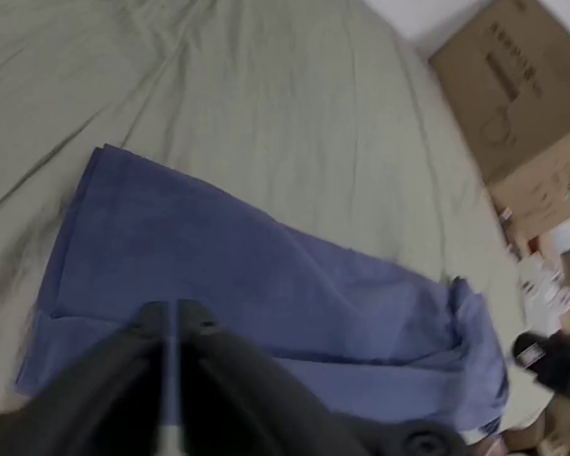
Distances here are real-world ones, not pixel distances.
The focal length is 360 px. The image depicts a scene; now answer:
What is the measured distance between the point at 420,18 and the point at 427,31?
6.7cm

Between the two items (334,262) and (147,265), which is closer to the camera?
(147,265)

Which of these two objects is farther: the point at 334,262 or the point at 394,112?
the point at 394,112

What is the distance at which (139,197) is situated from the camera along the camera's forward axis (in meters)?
0.214

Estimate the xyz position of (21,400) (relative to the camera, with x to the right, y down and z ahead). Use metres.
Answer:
(-0.120, 0.095, 0.135)

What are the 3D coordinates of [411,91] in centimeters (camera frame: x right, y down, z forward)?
(31.5, -30.0, 79.6)

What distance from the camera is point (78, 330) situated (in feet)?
0.530

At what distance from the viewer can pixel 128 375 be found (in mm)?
72

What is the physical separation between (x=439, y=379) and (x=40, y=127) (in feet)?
1.445

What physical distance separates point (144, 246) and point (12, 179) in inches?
3.59

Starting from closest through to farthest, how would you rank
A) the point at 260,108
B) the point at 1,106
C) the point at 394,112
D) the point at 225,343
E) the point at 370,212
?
the point at 225,343 < the point at 1,106 < the point at 260,108 < the point at 370,212 < the point at 394,112

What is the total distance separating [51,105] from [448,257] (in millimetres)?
556

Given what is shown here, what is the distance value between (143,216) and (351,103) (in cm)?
39.5

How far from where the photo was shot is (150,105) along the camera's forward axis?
0.257 meters

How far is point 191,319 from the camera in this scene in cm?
9.5

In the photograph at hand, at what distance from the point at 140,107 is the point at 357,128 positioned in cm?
32.7

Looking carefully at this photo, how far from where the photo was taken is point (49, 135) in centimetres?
18.9

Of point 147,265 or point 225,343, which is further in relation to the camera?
point 147,265

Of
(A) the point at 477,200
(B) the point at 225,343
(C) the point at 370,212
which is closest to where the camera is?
(B) the point at 225,343

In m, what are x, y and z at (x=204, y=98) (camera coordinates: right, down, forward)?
(-0.070, -0.117, 0.304)

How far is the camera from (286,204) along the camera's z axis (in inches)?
12.73

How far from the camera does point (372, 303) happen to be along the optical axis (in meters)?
0.342
